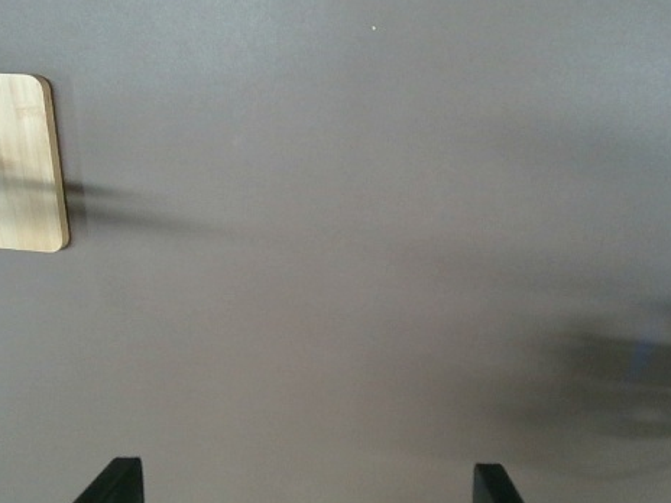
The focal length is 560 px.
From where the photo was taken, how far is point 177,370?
0.57 metres

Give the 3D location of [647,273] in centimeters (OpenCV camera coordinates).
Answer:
(28.1, 2.0, 49.8)

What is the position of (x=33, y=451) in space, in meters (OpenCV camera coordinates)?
(-0.343, 0.228, 0.626)

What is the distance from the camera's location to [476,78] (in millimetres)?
464

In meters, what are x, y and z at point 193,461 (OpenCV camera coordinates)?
(-0.158, 0.233, 0.609)

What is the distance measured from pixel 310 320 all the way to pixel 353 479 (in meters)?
0.19

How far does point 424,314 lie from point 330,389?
125 millimetres

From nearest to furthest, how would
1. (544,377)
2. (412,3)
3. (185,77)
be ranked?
(412,3) → (185,77) → (544,377)

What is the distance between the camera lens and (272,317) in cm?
54.6

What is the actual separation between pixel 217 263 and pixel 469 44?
0.29 m

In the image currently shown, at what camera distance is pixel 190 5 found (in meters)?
0.47

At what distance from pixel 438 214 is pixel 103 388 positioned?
393mm

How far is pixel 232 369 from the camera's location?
568 millimetres

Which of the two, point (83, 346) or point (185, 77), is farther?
point (83, 346)

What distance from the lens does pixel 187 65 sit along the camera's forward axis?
19.03 inches

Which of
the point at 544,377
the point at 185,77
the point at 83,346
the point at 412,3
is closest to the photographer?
the point at 412,3

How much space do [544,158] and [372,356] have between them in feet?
0.79

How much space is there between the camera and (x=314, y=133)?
0.49 m

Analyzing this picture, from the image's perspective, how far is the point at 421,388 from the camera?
0.55 m

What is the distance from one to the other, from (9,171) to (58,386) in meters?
0.23

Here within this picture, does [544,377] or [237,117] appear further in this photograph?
[544,377]

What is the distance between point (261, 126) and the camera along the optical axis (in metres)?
0.49
